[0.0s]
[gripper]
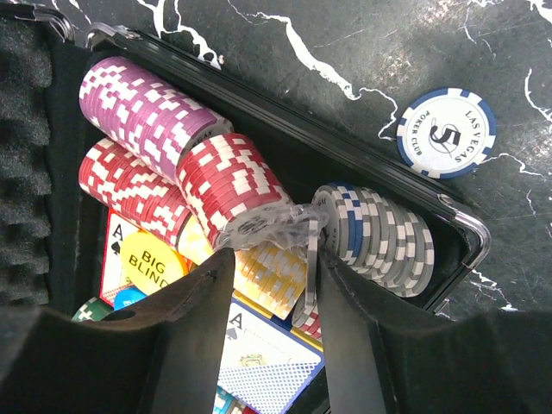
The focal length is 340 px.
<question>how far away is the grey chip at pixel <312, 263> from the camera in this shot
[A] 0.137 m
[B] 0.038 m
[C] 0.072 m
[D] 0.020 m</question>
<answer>A</answer>
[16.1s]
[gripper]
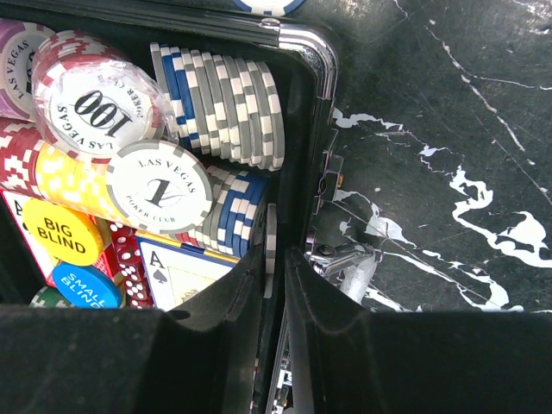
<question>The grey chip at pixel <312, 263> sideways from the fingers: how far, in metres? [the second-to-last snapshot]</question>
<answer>0.016 m to the right</answer>
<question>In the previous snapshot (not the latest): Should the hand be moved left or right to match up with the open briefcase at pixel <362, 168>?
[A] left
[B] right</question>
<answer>B</answer>
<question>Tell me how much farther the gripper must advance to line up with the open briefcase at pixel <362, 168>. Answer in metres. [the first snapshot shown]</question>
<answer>0.020 m</answer>
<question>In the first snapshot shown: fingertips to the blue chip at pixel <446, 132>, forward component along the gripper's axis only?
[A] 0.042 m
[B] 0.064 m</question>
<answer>A</answer>
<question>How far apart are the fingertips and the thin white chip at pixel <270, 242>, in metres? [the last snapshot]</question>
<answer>0.021 m</answer>
